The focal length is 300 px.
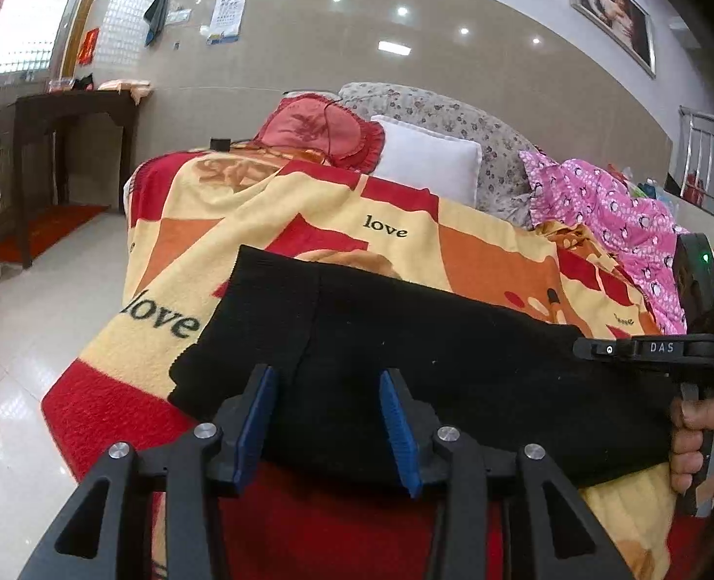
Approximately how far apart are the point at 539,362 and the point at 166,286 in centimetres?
24.3

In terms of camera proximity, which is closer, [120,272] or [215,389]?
[215,389]

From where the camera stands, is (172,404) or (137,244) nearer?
(172,404)

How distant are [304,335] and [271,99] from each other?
1457 millimetres

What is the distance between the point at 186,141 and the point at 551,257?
5.478 feet

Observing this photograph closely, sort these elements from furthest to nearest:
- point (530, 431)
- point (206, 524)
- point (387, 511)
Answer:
point (530, 431)
point (387, 511)
point (206, 524)

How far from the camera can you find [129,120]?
1.132 meters

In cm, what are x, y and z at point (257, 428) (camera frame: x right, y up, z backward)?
(-2.9, -4.2, -8.1)

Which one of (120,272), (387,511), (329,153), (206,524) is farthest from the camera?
(120,272)

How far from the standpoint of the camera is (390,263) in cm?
29.0

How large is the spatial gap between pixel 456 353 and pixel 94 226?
192.6 cm

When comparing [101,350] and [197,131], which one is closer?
[101,350]

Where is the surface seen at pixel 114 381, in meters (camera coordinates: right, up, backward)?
(-0.110, -0.042, -0.100)

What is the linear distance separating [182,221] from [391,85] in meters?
0.985

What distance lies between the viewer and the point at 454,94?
3.740 ft

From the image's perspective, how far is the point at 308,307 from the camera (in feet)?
0.514

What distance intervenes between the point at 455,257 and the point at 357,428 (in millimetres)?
279

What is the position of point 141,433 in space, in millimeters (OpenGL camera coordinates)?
(-84, -57, -87)

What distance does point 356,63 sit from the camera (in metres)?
1.106

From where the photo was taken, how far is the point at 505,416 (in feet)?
0.417

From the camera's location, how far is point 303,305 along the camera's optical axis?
0.513 feet

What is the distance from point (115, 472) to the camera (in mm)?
45

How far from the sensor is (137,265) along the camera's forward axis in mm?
407
